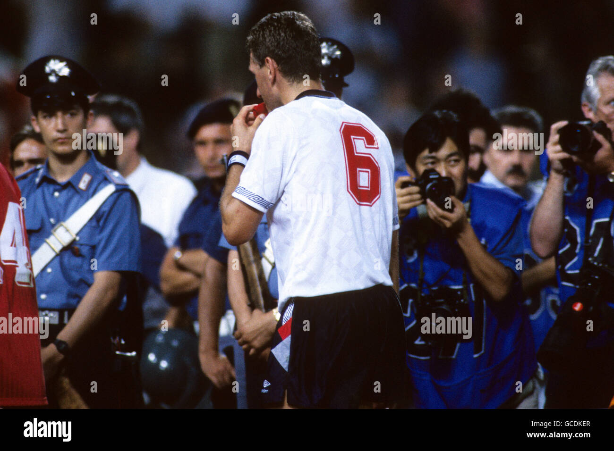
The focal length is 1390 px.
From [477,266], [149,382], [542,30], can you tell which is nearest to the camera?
[477,266]

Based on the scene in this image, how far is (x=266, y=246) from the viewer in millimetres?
6016

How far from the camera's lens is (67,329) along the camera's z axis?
5812 millimetres

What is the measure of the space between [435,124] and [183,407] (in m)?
2.13

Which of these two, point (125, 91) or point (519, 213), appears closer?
point (519, 213)

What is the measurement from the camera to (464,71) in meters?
10.7

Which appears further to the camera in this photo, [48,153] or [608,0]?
[608,0]

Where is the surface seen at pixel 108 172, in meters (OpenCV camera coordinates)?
(-0.92, -0.25, 6.41)

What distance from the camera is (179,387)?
7.17 m

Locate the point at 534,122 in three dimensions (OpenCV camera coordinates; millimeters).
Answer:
(1373, -620, 8367)

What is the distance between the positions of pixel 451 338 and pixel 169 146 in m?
6.25

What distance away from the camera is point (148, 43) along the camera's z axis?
11180 millimetres

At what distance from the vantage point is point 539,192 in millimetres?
8344

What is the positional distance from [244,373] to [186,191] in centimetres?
324

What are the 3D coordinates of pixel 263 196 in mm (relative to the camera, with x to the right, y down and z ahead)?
(-138, -90, 4371)

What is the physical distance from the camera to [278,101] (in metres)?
4.87

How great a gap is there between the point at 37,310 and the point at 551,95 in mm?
6847

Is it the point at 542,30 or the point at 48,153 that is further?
the point at 542,30

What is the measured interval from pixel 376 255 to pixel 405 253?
1.52 meters

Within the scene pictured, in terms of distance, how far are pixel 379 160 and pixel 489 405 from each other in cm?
152

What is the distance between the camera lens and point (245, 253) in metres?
5.88

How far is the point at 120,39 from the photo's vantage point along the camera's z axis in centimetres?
1095

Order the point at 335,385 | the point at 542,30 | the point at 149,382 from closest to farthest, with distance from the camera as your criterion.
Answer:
1. the point at 335,385
2. the point at 149,382
3. the point at 542,30
